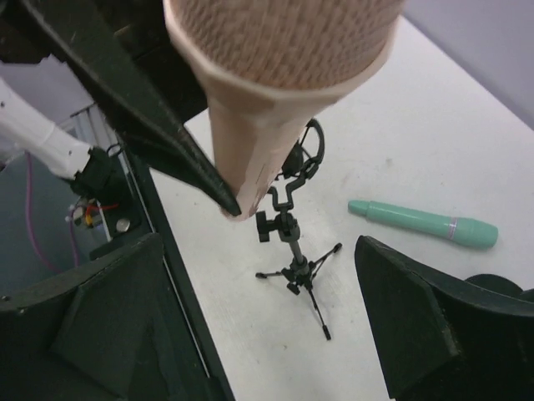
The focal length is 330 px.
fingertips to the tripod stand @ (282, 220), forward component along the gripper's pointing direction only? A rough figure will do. The forward distance from the fingertips along the approach axis to the tripod stand @ (282, 220) is 10 centimetres.
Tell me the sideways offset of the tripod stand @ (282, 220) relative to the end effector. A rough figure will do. The left/right displacement of the tripod stand @ (282, 220) relative to the tool tip is 2 centimetres right.
